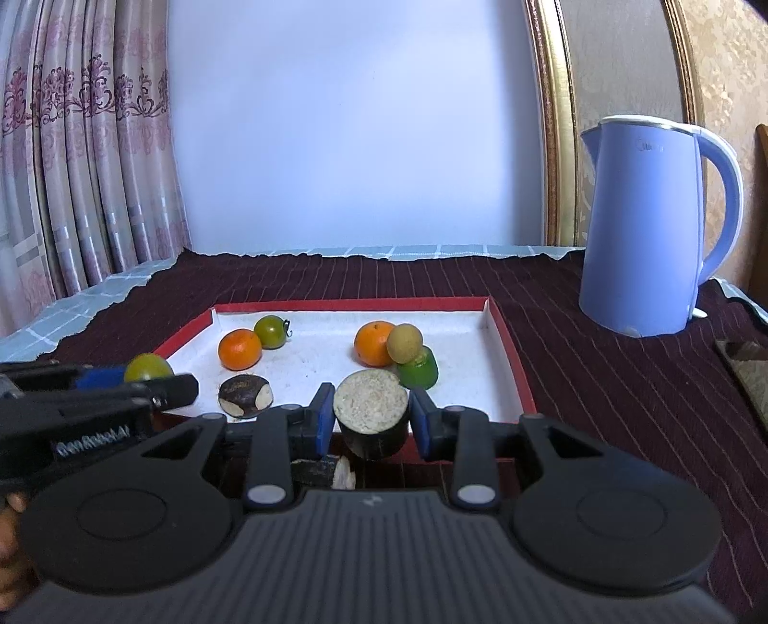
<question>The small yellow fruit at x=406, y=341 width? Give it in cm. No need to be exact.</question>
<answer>3 centimeters.</answer>
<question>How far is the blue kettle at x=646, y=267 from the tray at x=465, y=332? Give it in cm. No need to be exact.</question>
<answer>21 centimeters.</answer>
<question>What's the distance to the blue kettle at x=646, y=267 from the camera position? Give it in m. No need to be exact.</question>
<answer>0.28 meters.</answer>
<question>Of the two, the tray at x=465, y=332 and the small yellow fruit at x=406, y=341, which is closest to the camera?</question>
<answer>The small yellow fruit.</answer>
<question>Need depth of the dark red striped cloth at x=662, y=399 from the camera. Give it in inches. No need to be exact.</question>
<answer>8 inches.</answer>
